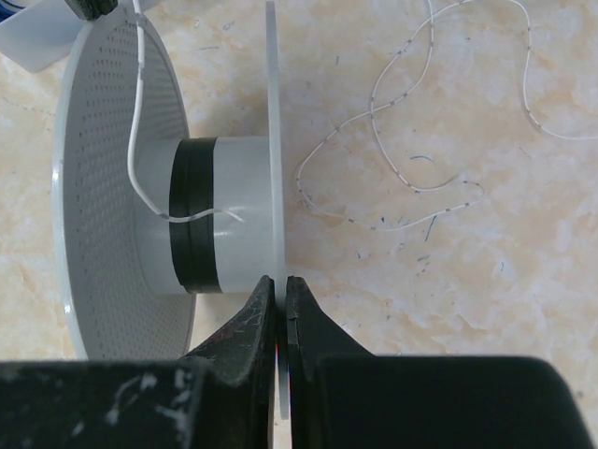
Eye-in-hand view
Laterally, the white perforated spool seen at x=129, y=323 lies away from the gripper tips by 6.2 centimetres to the left.
